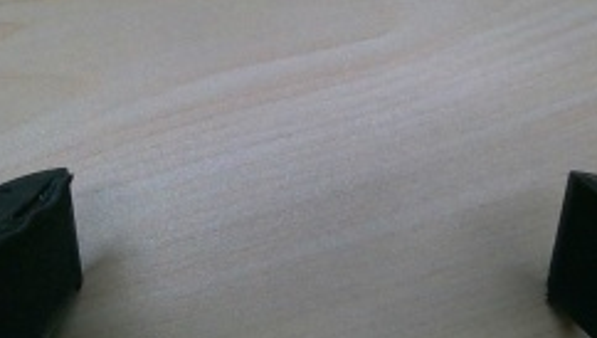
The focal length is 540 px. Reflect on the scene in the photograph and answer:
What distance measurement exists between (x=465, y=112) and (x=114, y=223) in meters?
0.077

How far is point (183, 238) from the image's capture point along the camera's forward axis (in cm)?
10.2

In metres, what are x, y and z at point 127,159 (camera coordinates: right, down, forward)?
(-0.036, -0.002, 0.109)

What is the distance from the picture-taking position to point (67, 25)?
0.124 m

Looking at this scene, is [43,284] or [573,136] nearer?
[43,284]

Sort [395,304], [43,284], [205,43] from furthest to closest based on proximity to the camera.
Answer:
[205,43], [395,304], [43,284]

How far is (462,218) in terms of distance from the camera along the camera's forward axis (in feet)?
0.351

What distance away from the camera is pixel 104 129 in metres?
0.111

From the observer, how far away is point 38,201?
0.077 metres

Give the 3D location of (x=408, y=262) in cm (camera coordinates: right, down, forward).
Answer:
(2.1, 1.8, 10.2)

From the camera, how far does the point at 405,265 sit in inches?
4.01

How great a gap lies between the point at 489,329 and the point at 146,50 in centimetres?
9.2

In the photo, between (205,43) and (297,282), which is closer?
(297,282)

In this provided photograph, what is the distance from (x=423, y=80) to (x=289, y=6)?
3.7 centimetres

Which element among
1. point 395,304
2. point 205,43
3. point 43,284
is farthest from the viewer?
point 205,43

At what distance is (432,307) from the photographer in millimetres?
99

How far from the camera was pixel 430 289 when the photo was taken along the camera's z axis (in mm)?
100

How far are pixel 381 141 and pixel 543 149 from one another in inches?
1.34

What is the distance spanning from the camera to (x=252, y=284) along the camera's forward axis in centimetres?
9.8

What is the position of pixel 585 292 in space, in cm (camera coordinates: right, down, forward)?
(4.0, 1.7, 7.7)

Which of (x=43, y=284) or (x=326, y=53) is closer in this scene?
(x=43, y=284)

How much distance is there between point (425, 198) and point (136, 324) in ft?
0.198

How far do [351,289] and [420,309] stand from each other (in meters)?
0.013
